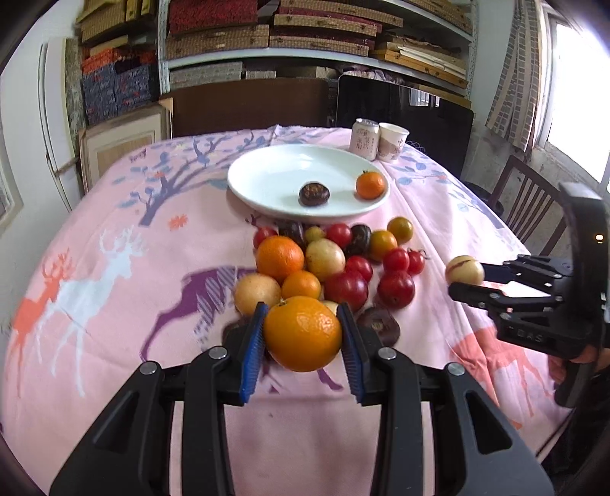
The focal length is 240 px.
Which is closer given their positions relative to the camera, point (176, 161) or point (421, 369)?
point (421, 369)

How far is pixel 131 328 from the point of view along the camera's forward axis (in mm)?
179

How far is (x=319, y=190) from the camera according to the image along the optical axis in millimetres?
320

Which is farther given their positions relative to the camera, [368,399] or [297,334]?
[297,334]

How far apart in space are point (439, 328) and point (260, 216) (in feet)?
0.855

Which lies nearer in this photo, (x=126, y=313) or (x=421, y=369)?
(x=421, y=369)

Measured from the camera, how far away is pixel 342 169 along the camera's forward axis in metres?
0.425

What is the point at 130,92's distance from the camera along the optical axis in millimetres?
834

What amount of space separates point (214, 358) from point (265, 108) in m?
1.254

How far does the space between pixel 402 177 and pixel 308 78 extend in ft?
3.061

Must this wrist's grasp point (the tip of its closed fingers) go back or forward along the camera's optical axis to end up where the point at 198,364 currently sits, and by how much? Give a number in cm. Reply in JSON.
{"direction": "back", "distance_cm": 6.4}

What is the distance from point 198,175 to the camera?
401 mm

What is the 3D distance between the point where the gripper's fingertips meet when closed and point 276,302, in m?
0.071

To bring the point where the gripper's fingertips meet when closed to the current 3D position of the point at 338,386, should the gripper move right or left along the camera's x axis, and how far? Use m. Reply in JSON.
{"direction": "right", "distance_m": 0.030}

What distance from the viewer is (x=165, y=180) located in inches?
15.37

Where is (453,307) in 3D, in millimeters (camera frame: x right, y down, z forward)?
(169, 62, 215)

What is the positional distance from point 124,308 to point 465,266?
1.118ft

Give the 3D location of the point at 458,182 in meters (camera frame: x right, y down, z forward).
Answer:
(0.370, -0.162, 0.446)

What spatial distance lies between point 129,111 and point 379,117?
1.392m

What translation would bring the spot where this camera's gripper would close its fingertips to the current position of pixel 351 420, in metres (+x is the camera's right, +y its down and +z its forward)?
(0.039, 0.094, 0.011)

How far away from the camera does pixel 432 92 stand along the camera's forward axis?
3.336 ft

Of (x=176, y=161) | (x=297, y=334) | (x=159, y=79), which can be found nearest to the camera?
(x=297, y=334)

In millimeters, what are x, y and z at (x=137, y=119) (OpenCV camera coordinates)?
(-859, -692, 864)

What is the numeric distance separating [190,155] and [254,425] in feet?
1.768

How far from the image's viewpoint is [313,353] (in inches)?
3.60

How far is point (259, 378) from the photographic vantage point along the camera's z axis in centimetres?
16.7

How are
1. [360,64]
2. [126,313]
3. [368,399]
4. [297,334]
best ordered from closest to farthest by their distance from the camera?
[368,399] → [297,334] → [126,313] → [360,64]
